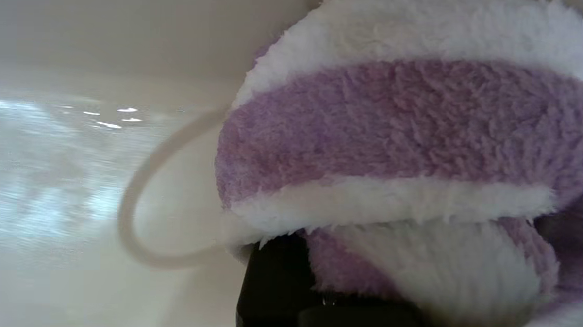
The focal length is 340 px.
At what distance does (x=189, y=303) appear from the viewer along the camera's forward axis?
0.547 ft

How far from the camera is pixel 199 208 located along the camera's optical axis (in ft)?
0.529

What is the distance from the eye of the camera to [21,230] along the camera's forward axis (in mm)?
164

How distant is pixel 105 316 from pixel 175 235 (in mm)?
57

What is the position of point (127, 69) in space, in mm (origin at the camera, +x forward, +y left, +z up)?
(145, 72, 41)

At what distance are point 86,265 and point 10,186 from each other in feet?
0.173

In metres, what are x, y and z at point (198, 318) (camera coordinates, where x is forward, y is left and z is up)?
(0.168, 0.047, -0.078)

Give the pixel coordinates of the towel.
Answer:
(408, 127)

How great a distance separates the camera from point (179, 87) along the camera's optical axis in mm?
149

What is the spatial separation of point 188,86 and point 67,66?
0.054 m

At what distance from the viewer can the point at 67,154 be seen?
159 mm

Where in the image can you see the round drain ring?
[130,204]

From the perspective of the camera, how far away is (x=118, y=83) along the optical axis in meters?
0.150

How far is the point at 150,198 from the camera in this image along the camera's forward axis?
0.528 ft

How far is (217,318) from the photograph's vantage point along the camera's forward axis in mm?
168

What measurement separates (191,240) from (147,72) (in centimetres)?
8.1
